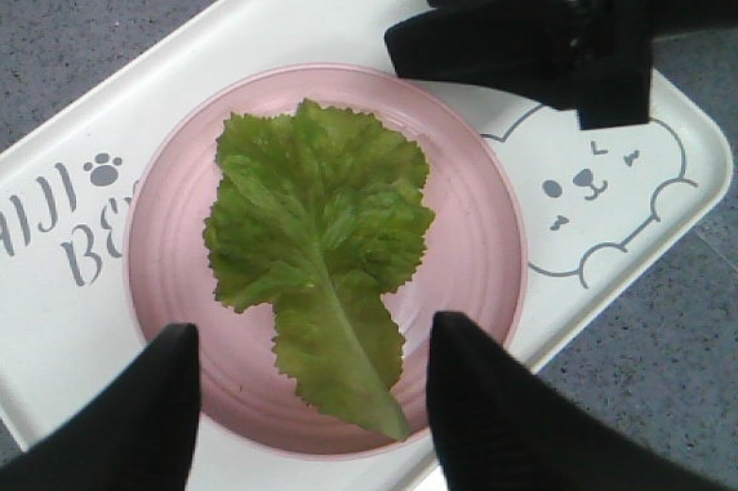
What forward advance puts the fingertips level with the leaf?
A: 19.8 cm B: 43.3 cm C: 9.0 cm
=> A
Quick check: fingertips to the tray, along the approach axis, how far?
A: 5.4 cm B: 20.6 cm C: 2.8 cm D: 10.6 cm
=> B
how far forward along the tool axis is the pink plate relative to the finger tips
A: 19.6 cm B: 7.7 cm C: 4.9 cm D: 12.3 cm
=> A
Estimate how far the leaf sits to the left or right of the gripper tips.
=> right 0.7 cm
